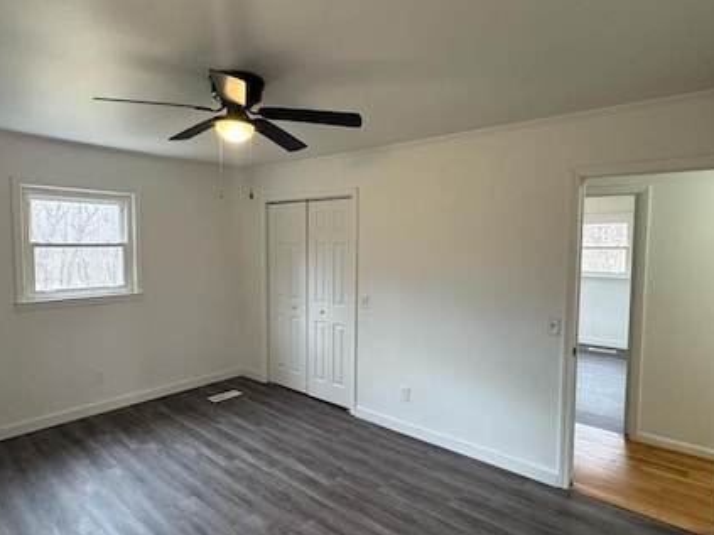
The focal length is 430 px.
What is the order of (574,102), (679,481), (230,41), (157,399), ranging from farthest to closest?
(157,399), (679,481), (574,102), (230,41)

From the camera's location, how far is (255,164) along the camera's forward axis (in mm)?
4764

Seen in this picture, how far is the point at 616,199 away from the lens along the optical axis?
22.1 feet

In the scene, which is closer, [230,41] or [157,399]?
[230,41]

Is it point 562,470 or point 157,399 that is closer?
point 562,470

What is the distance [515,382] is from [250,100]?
2.58 metres

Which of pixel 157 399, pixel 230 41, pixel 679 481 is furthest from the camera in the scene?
pixel 157 399

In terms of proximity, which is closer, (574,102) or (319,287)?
(574,102)

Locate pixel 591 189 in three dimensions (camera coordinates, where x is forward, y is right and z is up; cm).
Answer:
(404, 206, 69)

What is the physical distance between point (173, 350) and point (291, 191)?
2.10m

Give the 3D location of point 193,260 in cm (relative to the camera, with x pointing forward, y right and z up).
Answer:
(453, -181, 7)

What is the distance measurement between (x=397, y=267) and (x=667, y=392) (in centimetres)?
238

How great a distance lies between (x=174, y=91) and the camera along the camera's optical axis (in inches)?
92.3

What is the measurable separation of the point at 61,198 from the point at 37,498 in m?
2.40

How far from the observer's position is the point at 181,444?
331 cm

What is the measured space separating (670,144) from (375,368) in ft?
8.71

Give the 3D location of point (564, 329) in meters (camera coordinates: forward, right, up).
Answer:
(2.98, 1.35, -0.41)

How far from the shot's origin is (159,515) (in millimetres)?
2452

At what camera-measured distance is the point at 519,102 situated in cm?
267

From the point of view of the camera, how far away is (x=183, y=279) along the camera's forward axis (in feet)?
14.6

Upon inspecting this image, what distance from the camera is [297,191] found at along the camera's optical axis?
4.42 m

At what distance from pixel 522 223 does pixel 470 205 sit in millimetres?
408

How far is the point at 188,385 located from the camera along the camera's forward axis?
4528 millimetres
